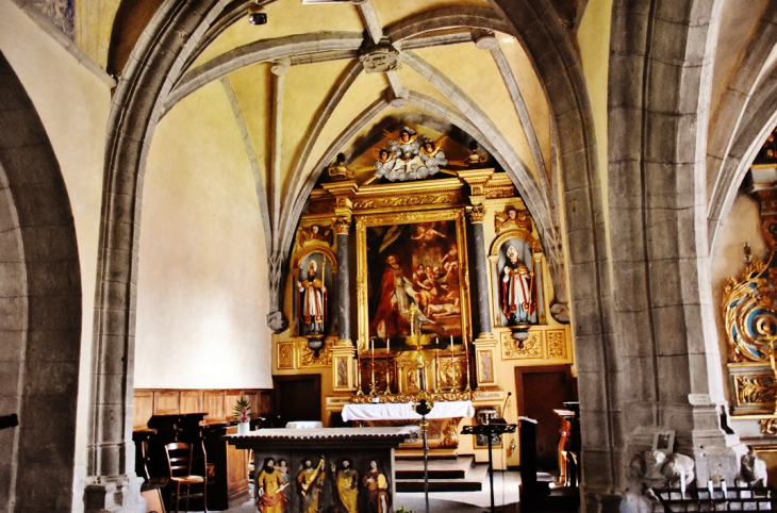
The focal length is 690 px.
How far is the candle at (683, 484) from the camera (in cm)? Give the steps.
Endpoints: (682, 470), (683, 498)
Real size ≈ 17.1 cm
Apparent size = √((683 − 682)² + (498 − 470)²) = 28 px
Depth = focal length × real size ÷ apparent size = 690 × 17.1 ÷ 28 = 421.4 cm
